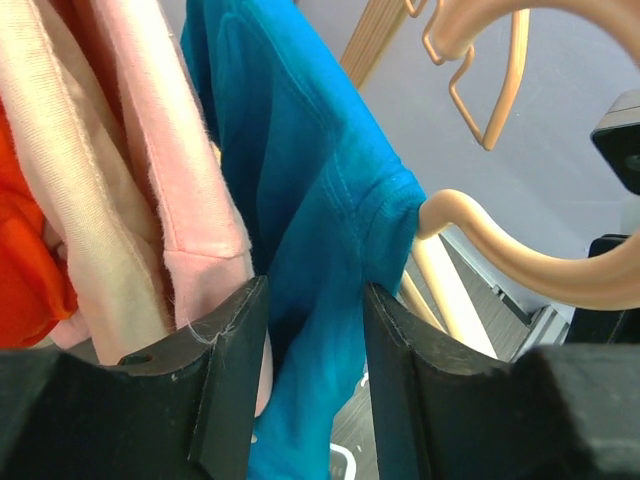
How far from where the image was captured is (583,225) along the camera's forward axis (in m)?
0.580

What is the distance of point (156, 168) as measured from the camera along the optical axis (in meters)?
0.117

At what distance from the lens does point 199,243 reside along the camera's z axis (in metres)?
0.123

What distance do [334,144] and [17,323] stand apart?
26.9cm

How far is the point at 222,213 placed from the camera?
0.403ft

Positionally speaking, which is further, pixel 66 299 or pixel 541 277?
pixel 66 299

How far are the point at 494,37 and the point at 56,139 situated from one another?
0.574m

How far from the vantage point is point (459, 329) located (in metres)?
0.123

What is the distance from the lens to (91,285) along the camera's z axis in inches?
5.03

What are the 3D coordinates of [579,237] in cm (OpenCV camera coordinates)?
(39.7, -0.7, 59.4)

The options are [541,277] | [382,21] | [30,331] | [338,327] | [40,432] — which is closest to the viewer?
[40,432]

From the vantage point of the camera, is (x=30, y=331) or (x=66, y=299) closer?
(x=30, y=331)

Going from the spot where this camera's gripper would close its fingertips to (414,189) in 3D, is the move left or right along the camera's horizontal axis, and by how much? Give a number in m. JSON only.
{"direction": "right", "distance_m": 0.033}

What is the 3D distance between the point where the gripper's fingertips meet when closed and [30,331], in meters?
0.264

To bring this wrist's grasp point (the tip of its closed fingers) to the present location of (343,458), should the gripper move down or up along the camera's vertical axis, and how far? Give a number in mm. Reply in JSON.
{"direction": "down", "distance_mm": 219}

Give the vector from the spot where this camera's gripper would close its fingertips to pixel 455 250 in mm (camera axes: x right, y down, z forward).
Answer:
(242, -2, 546)

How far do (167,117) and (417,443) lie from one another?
0.104m

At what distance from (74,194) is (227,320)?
0.060 metres

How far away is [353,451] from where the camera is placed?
506mm

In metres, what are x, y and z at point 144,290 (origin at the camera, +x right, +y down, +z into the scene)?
(-0.060, 0.017, 0.133)

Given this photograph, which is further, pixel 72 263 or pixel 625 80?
pixel 625 80

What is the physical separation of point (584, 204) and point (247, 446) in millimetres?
617

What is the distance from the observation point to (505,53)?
0.526 meters

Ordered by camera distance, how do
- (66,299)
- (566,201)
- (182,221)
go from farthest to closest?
(566,201) > (66,299) > (182,221)

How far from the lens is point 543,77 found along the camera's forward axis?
1.673 ft

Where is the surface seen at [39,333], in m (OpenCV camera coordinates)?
(-0.230, 0.075, 0.318)

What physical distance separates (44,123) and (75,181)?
17 mm
